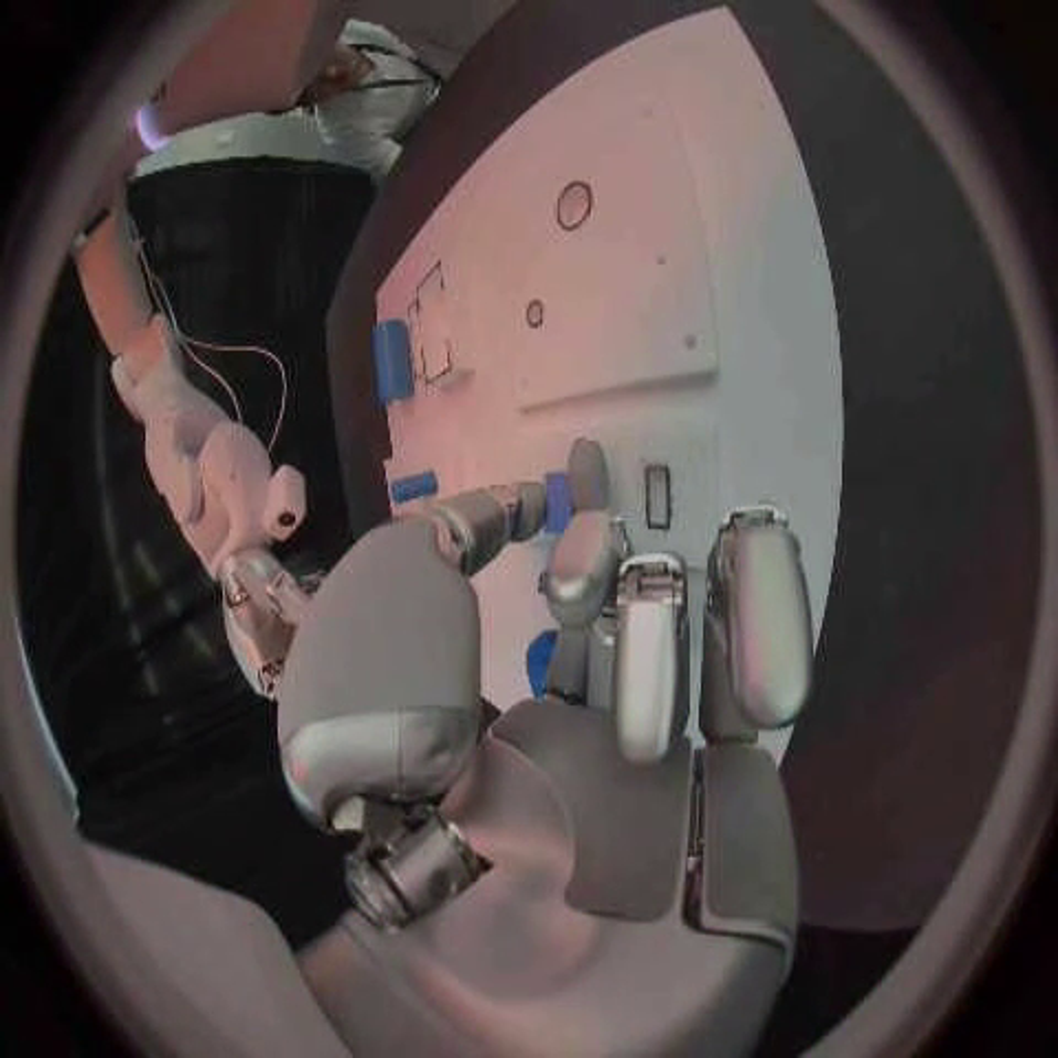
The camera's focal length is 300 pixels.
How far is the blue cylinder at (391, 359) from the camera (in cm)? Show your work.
True span ≈ 6.3 cm
Edges: (389, 320), (395, 399)
Span in the image = √((395 − 389)² + (399 − 320)²) = 79 px
Depth = focal length × true span / span in the image = 300 × 6.3 / 79 = 23.9 cm
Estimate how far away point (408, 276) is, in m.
0.234
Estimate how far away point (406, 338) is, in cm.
24.7
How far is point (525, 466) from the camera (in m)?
0.179
